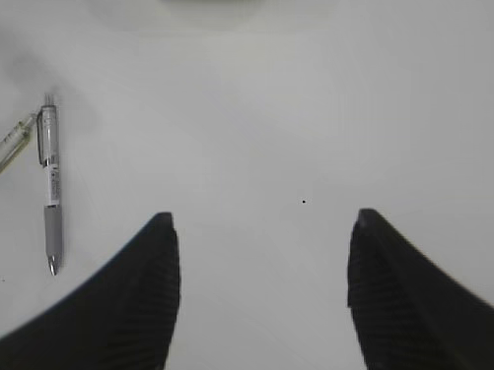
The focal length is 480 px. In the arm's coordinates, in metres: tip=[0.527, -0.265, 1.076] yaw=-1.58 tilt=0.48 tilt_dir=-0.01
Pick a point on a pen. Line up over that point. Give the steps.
Pen: at (46, 119)
Spot straight below the gripper: (256, 171)
Error right in the image ≈ -0.176 m
Error up in the image ≈ 0.045 m
Image right, in the arm's axes = (cos(yaw), sin(yaw)) = (cos(-1.58), sin(-1.58)) = (-0.009, -1.000)
Image up, in the arm's axes = (-sin(yaw), cos(yaw)) = (1.000, -0.009)
Move = error right * image right + error up * image up = -0.176 * (-0.009, -1.000) + 0.045 * (1.000, -0.009) = (0.047, 0.176) m
Goal = tip + move = (0.527, -0.265) + (0.047, 0.176) = (0.574, -0.089) m
Length of the move = sqrt(0.047^2 + 0.176^2) = 0.182 m
Lined up already (within 0.02 m)? 0.182 >= 0.02, so no
